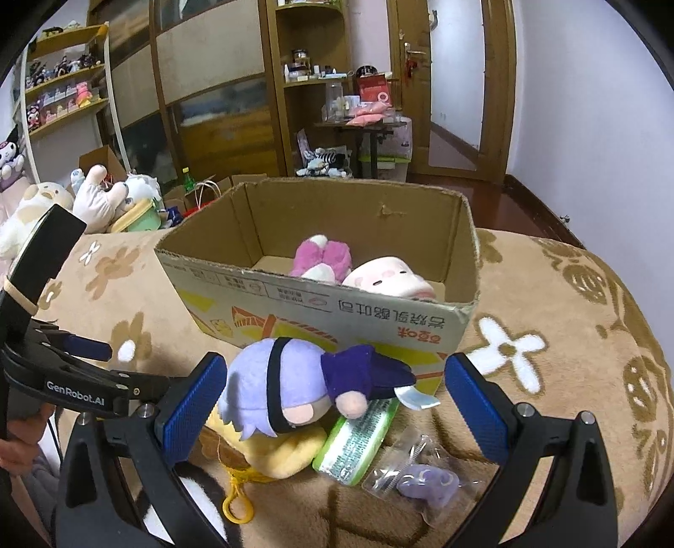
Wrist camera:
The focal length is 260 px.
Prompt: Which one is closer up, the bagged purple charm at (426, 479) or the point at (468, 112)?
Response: bagged purple charm at (426, 479)

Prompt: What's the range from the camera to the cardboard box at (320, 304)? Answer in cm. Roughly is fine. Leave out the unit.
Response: 14

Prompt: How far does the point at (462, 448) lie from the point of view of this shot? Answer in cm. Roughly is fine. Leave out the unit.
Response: 15

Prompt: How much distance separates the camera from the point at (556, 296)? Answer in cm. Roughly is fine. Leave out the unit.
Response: 23

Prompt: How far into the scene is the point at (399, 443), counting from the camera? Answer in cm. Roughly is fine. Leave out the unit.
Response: 16

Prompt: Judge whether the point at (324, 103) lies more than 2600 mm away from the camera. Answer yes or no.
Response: no

